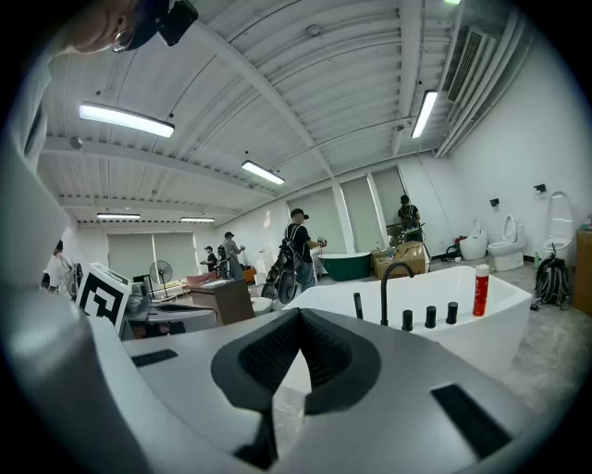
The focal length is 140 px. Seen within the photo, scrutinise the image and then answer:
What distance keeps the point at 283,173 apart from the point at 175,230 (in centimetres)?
511.6

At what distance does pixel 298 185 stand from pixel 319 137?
7.007 feet

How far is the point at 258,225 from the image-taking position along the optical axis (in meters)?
5.828

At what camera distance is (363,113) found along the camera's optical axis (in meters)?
2.198

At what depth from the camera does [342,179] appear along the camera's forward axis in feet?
14.972

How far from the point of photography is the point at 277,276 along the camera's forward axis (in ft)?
11.789

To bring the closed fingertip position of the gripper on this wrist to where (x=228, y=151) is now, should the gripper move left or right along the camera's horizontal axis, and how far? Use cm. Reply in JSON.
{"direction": "left", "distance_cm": 153.2}

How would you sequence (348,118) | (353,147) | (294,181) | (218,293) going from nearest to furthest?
(218,293) < (348,118) < (353,147) < (294,181)

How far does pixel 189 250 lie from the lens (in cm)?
537.7

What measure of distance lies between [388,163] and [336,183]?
194.4 cm

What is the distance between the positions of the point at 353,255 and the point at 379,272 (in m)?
1.348

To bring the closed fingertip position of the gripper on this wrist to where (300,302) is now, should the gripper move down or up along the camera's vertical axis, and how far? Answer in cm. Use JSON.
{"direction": "down", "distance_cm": 60.4}

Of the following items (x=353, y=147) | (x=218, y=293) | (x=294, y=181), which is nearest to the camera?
(x=218, y=293)

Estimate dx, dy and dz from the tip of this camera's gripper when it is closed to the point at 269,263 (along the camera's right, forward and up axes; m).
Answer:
(-1.161, 5.496, -1.062)

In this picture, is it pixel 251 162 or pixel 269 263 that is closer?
pixel 251 162

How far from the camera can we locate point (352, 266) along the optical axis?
357.0 centimetres

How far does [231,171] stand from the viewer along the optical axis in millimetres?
3372

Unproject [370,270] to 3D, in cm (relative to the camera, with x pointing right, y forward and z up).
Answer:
(197.8, 355.3, -95.4)

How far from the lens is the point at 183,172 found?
95.10 inches

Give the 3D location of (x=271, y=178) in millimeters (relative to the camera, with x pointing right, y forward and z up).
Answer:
(-680, 3384, 1467)

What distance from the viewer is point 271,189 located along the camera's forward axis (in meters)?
4.996

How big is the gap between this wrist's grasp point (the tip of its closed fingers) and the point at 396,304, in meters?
1.201

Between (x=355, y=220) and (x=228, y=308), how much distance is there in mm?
4313

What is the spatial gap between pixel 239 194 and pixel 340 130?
152.83 inches

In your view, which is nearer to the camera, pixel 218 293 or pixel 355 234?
pixel 218 293

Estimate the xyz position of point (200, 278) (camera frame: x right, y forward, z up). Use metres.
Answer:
(-2.340, 2.887, -1.007)

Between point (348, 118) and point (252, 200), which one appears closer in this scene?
point (348, 118)
